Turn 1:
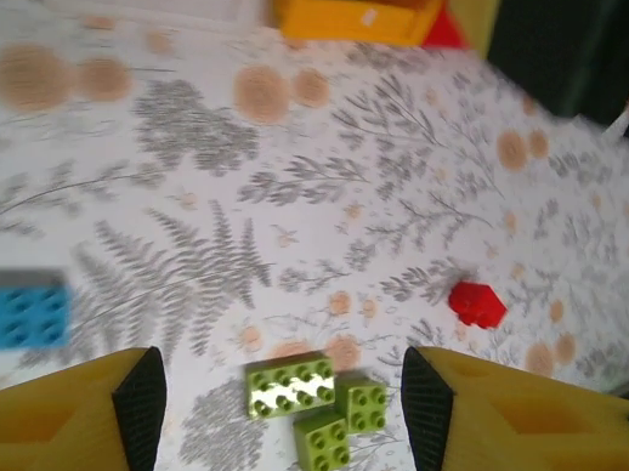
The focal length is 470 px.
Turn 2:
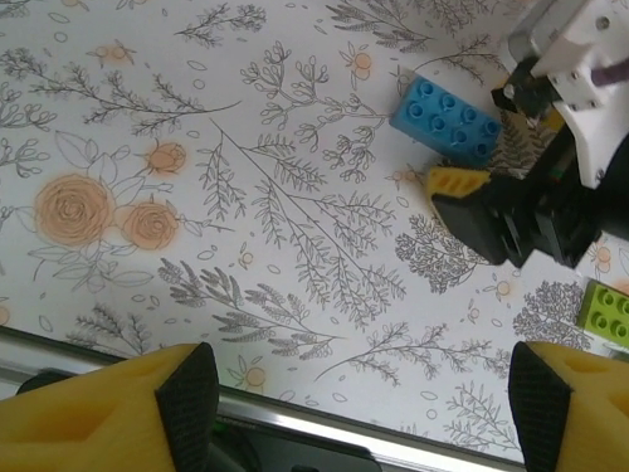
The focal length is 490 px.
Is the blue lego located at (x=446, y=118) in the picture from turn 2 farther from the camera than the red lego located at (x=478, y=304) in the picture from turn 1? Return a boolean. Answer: False
